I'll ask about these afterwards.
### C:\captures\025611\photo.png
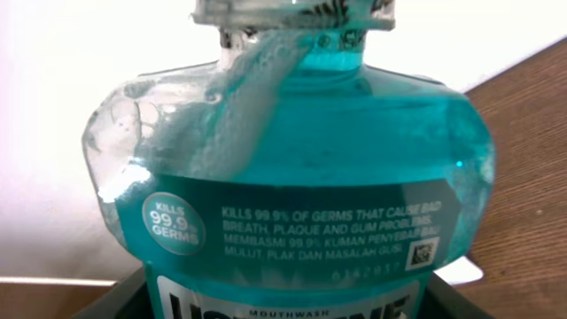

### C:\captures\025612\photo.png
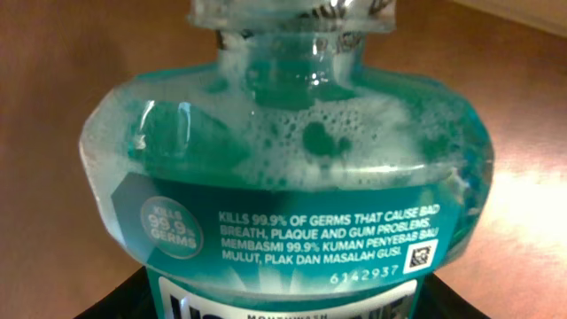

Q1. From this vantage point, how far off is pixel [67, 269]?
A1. 0.248 m

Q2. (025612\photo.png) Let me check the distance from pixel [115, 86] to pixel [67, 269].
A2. 0.164 m

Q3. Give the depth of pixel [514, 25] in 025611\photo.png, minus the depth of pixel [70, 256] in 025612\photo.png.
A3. -0.036 m

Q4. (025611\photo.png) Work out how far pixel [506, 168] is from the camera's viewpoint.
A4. 0.206 m

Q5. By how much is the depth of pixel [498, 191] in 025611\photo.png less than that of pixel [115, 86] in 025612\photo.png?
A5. 0.039 m

